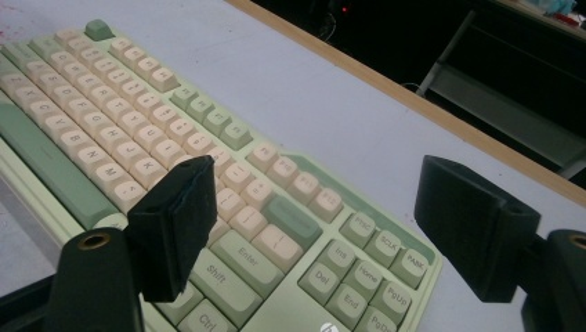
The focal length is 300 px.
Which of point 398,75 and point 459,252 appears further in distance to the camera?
point 398,75

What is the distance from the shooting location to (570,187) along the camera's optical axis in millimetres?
397

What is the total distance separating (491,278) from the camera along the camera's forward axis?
7.2 centimetres

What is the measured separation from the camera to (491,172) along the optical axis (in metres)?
0.344

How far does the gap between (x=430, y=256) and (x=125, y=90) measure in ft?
0.823

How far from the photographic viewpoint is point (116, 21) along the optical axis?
1.189 ft

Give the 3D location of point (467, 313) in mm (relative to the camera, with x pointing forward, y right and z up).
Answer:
(212, 125, -105)

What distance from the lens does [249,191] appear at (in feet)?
0.633

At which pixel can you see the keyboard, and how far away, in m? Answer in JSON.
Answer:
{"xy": [228, 202], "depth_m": 0.186}

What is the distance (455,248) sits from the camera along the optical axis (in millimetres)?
83

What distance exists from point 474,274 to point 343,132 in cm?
25.6

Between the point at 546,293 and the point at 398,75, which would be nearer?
the point at 546,293

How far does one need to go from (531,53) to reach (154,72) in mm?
1577

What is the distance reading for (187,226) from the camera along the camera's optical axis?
7.6 centimetres

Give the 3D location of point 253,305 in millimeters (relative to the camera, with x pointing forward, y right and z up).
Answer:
(151, -20, -70)

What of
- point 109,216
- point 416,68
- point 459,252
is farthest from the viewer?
point 416,68

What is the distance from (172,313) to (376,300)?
0.353 ft

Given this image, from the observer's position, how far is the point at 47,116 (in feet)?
0.654
